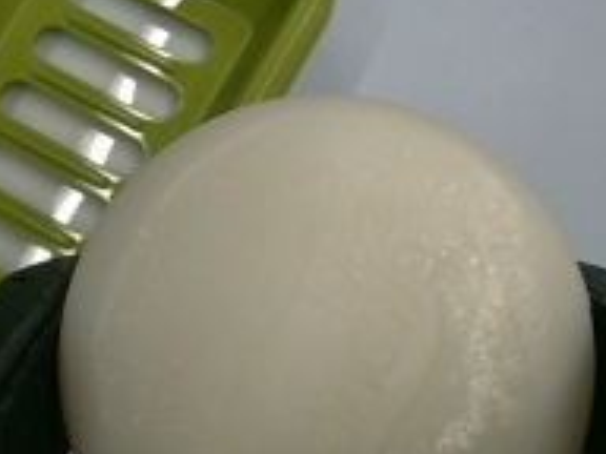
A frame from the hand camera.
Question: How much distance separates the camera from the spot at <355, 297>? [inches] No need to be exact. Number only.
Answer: 3

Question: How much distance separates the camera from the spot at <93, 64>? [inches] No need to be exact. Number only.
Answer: 7

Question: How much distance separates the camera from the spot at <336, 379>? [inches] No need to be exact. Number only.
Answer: 3

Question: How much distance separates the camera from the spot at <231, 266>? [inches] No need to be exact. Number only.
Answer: 3

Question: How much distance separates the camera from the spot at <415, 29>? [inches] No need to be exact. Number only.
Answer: 8

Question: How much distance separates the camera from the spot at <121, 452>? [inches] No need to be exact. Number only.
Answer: 3

